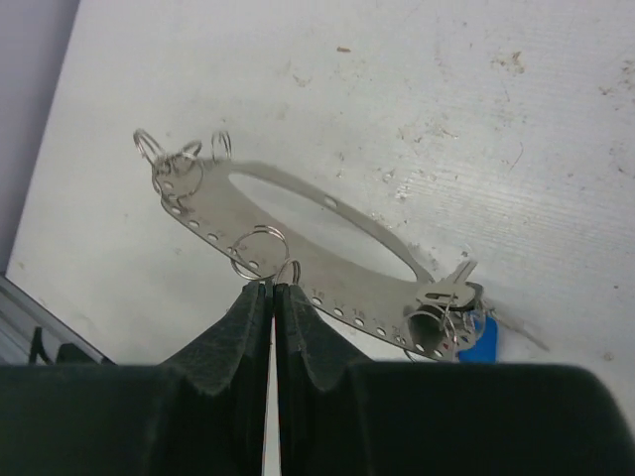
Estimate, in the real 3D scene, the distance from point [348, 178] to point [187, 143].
17.6 cm.

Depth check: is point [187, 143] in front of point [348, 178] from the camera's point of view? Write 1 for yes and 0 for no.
0

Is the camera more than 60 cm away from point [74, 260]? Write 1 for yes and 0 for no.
0

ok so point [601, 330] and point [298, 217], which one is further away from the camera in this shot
Point [298, 217].

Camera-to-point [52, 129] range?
52.1 cm.

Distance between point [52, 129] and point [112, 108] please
11.9 cm.

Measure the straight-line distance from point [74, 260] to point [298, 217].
29.7 cm.

